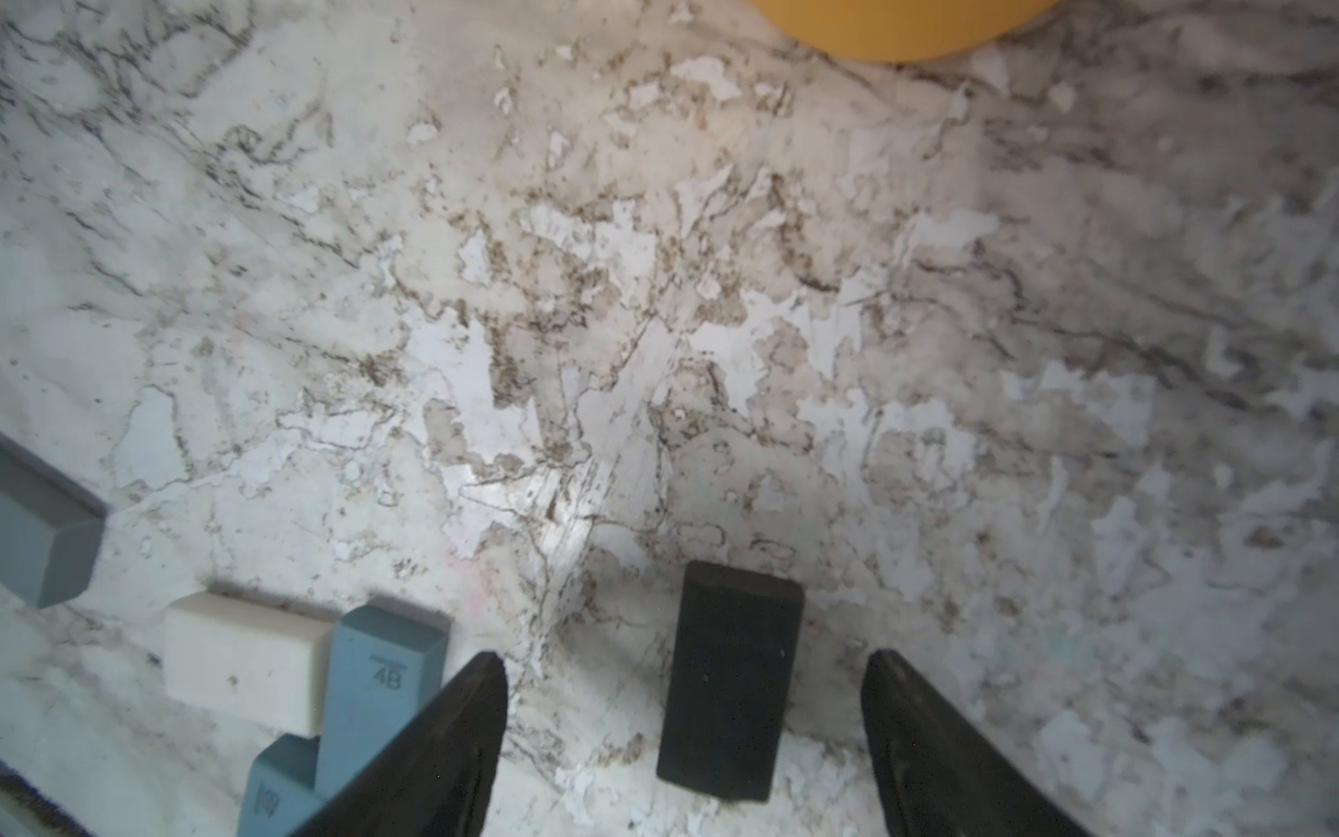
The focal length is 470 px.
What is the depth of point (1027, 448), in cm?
9.3
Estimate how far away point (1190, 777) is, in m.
0.094
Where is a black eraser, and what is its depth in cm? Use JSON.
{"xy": [731, 670], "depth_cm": 9.7}
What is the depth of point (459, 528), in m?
0.114
